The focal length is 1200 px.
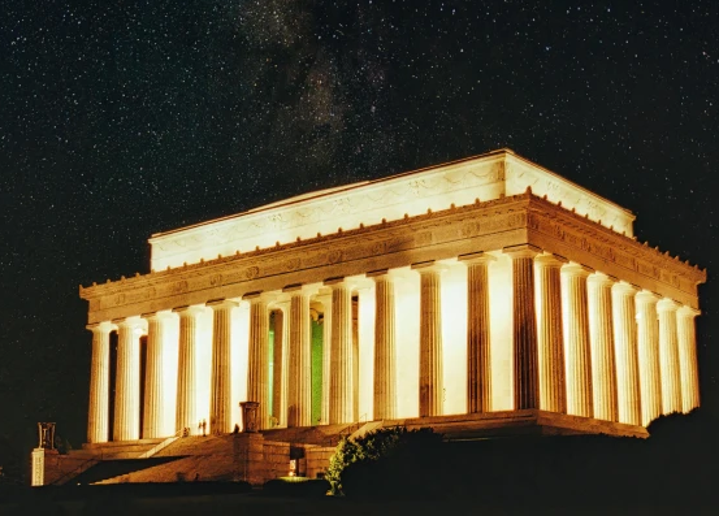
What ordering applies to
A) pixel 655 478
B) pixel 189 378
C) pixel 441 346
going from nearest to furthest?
pixel 655 478, pixel 441 346, pixel 189 378

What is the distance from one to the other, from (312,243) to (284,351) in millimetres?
7300

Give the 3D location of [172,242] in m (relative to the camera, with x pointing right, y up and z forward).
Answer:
(-10.06, 0.84, 64.70)

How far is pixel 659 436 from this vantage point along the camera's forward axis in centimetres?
3709

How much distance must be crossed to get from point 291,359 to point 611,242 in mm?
15248

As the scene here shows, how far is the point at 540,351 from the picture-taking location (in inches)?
1877

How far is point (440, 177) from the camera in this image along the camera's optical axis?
5259 centimetres

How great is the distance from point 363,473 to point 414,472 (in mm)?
1504

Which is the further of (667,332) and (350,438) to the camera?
(667,332)

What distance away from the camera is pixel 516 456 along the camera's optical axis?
3644 centimetres

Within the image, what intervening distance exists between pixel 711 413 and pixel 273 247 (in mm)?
22746

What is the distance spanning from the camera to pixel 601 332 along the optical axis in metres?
51.7

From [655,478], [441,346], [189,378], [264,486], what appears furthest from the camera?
[189,378]

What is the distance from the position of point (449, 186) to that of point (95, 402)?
24394 mm

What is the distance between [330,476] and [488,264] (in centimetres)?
1558

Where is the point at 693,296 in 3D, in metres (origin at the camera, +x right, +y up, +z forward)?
(16.50, -1.93, 59.30)

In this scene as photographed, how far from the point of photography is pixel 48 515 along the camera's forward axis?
1183 inches

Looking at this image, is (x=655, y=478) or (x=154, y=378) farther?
(x=154, y=378)

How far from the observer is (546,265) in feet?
160

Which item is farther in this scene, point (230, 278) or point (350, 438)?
point (230, 278)

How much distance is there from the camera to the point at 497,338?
50686mm

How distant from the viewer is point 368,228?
52.0 meters

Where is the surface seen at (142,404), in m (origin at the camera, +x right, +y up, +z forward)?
(-12.07, -8.17, 67.08)
